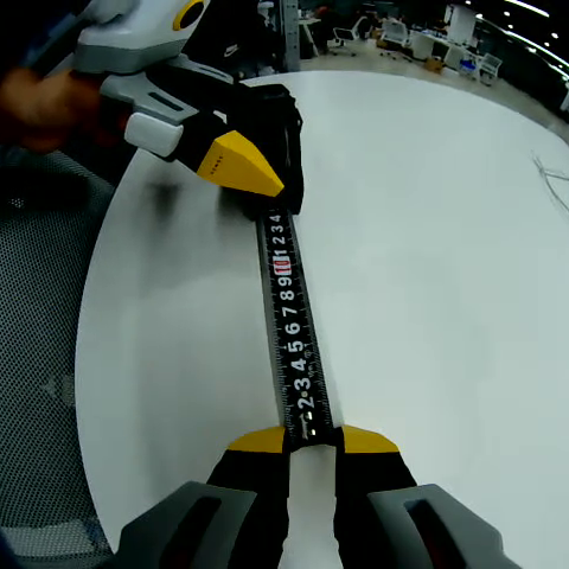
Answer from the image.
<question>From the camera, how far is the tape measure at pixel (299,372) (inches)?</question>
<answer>4.5 inches.</answer>
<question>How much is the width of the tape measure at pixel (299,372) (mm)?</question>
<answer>22 millimetres.</answer>
